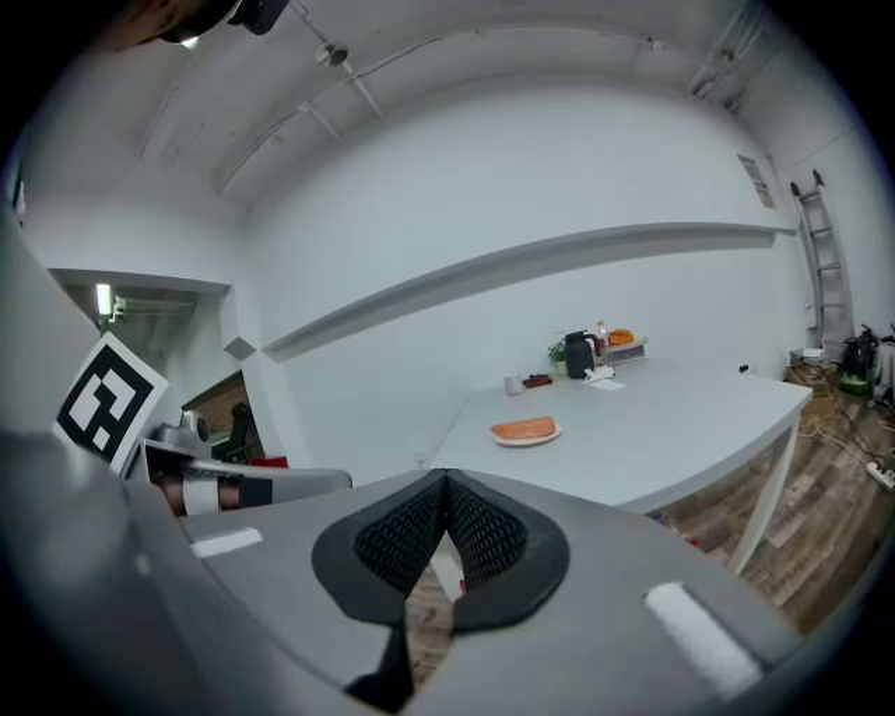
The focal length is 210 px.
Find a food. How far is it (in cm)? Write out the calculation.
Position in the image: (527, 430)
Endpoints: (494, 434), (555, 425)
Size in pixels = sqrt((555 - 494)^2 + (434 - 425)^2) = 62 px
True size: about 15.6 cm
Depth = focal length * true size / size in pixels = 210 * 15.6 / 62 = 52.8 cm
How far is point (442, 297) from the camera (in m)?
1.220
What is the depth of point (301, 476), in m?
0.101
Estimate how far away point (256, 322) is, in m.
1.463
